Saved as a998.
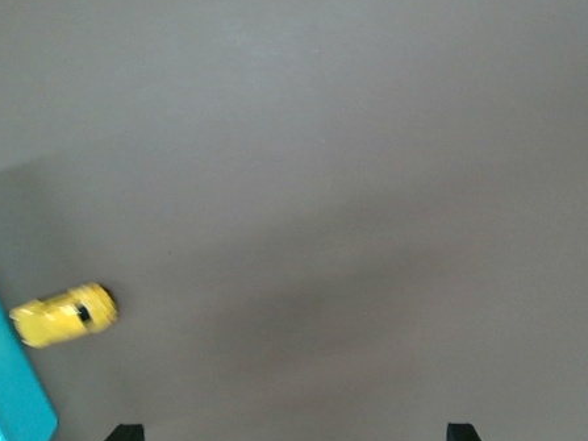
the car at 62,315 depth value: 55 centimeters
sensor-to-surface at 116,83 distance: 53 centimeters
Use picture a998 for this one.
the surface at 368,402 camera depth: 61 centimeters
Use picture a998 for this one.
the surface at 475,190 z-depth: 56 centimeters
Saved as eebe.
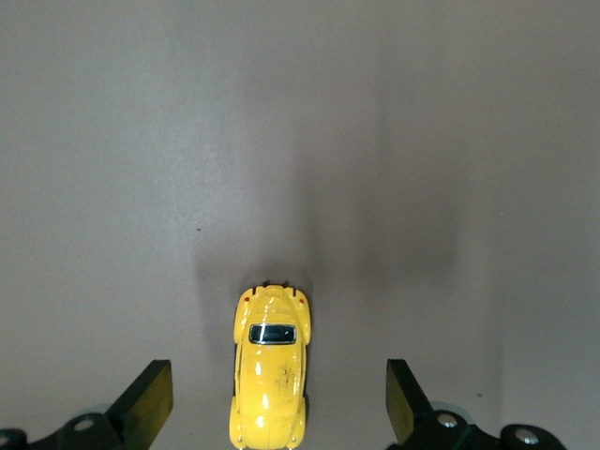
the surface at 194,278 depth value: 21 centimeters
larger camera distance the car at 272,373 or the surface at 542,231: the surface at 542,231
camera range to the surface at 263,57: 20 centimeters
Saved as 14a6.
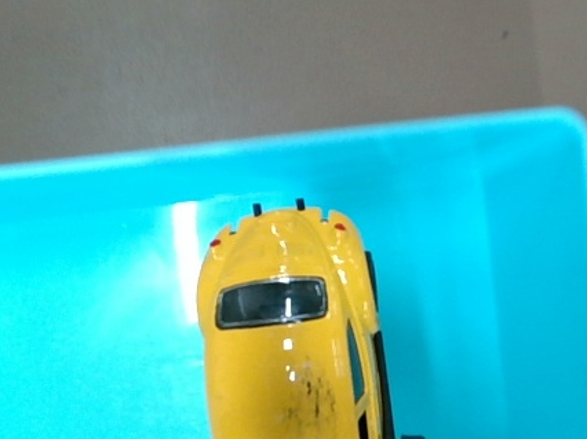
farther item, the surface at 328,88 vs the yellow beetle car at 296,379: the surface at 328,88
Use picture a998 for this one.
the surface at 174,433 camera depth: 62 centimeters
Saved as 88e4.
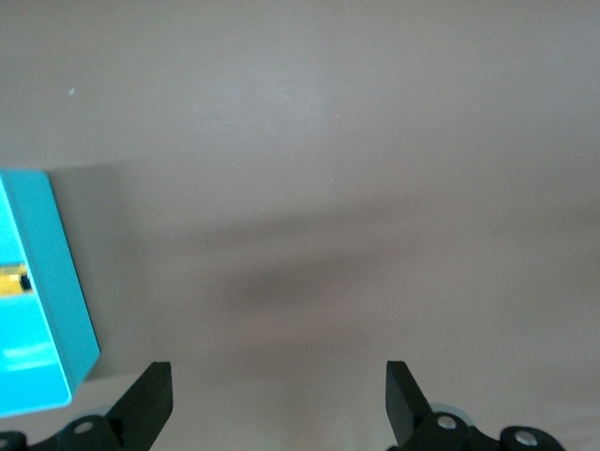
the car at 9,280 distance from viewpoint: 50 centimeters
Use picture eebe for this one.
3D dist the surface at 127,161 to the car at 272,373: 14 centimeters
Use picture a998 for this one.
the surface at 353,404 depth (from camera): 61 centimeters
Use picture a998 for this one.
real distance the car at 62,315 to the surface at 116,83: 25 centimeters
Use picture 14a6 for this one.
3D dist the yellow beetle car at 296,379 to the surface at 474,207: 20 centimeters
